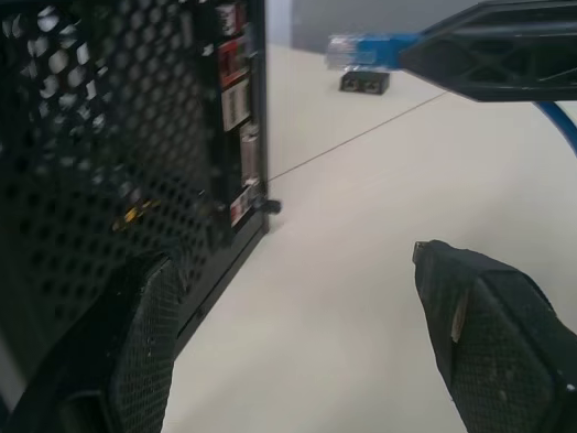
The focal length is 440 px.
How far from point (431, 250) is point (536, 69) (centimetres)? 6.4
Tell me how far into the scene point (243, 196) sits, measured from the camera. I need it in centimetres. 25.4
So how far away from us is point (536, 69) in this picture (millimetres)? 120
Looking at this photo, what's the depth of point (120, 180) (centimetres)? 14.9
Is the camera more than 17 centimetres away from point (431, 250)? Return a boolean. False
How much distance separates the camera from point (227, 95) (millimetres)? 209
